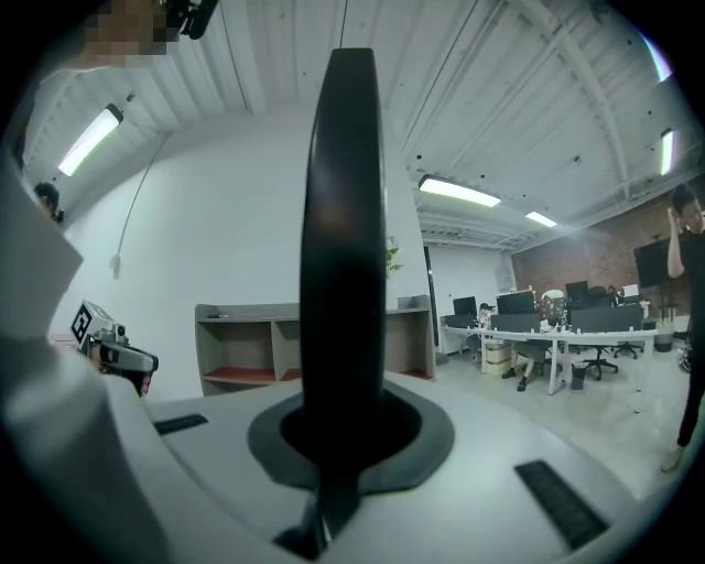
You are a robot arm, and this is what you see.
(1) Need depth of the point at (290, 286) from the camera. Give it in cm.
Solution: About 65.7 cm from the camera.
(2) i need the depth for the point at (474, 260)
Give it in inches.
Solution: Depth: 149.6 in.
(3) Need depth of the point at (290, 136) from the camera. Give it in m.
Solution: Estimated at 0.798 m.
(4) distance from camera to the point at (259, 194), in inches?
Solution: It's 27.8 in away.
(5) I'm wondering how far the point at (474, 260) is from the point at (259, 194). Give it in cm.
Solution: It comes to 476.6 cm.
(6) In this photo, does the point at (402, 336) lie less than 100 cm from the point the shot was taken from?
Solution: Yes
